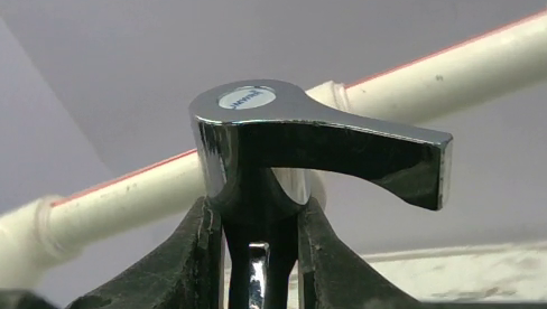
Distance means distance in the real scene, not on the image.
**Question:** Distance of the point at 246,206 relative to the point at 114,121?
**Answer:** Roughly 747 mm.

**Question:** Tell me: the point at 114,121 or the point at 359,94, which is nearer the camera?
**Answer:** The point at 359,94, by the look of it.

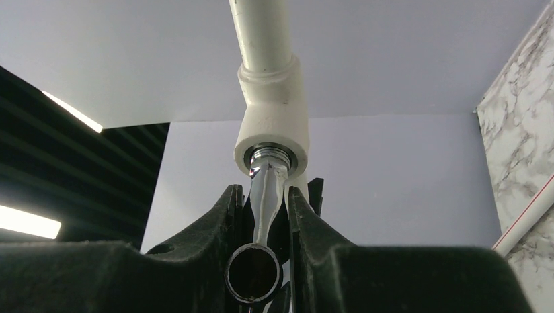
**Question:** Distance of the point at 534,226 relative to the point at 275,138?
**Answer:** Roughly 610 mm.

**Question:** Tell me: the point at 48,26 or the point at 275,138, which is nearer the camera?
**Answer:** The point at 275,138, by the look of it.

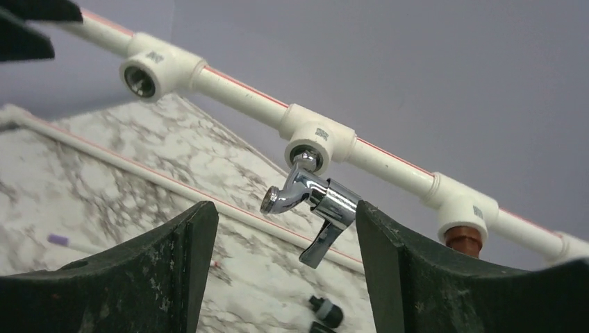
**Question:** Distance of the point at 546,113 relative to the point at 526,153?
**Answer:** Roughly 73 mm.

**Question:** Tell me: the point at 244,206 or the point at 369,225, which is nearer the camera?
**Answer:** The point at 369,225, by the look of it.

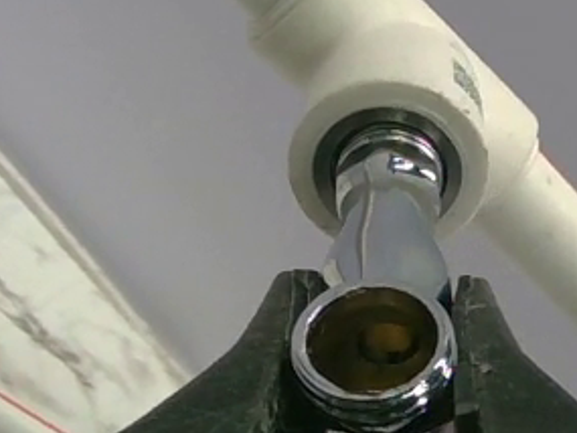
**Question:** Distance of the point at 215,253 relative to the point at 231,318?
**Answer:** Roughly 52 mm.

